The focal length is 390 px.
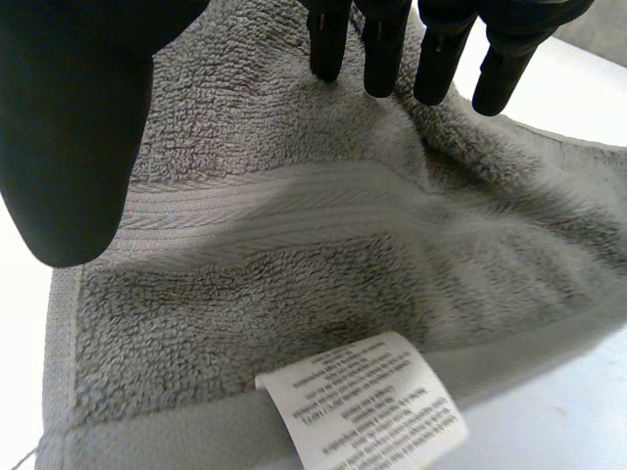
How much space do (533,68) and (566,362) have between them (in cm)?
41.7

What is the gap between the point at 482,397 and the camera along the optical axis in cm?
13.5

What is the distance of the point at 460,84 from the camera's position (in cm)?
35.9

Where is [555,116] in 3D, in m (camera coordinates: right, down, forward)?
(0.224, -0.106, 0.348)

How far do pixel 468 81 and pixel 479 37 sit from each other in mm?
172

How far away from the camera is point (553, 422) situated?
0.437 ft

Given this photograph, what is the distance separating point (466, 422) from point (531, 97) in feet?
1.145

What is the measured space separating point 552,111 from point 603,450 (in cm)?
31.7

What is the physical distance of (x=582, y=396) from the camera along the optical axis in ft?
0.468

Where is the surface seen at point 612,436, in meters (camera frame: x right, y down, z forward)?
(0.106, 0.072, 0.134)

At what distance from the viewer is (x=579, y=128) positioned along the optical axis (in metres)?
0.338

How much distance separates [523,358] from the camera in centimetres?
14.7

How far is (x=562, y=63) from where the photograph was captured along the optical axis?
0.500 m

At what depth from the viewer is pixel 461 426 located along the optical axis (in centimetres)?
12.7

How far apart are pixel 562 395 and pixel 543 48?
56.3 centimetres

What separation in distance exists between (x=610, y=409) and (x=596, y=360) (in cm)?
2.0

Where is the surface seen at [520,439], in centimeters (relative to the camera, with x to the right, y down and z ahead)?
(7.0, 6.9, 12.7)

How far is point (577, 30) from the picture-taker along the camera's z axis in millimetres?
599
